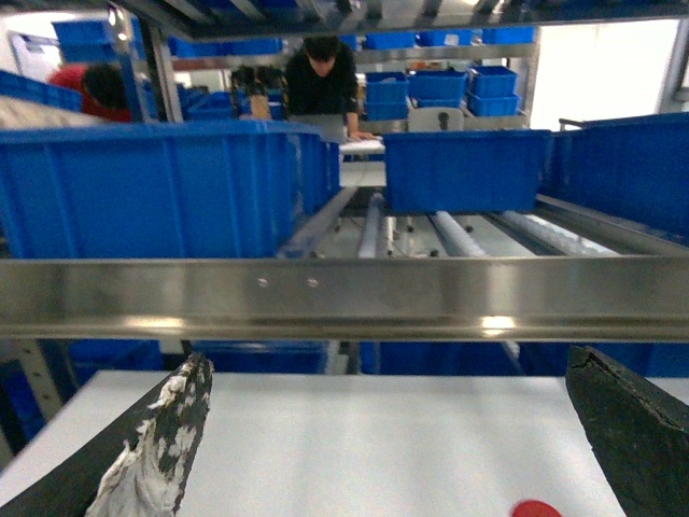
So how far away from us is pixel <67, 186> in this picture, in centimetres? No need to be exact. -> From where the picture was taken, pixel <67, 186> is about 48 centimeters away.
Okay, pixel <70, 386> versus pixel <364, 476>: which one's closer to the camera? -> In this photo, of pixel <70, 386> and pixel <364, 476>, the one closer to the camera is pixel <364, 476>.
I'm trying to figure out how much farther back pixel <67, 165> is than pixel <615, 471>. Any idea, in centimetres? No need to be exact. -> The front-to-back separation from pixel <615, 471> back to pixel <67, 165> is 38 centimeters.
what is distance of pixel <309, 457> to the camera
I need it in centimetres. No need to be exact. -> In camera coordinates, pixel <309, 457> has a depth of 45 centimeters.
